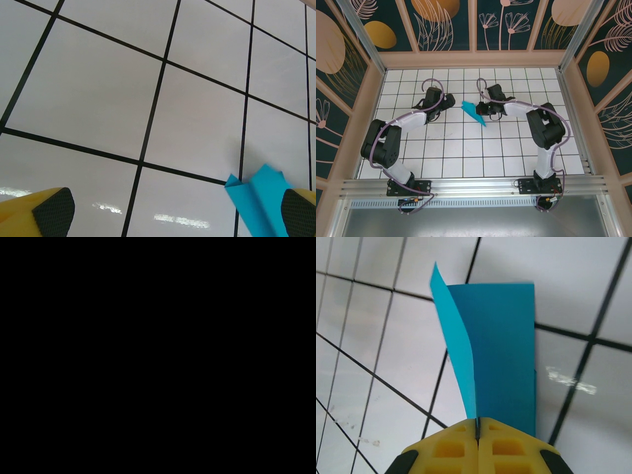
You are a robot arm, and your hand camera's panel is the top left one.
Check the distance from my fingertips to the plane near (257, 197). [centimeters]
14.7
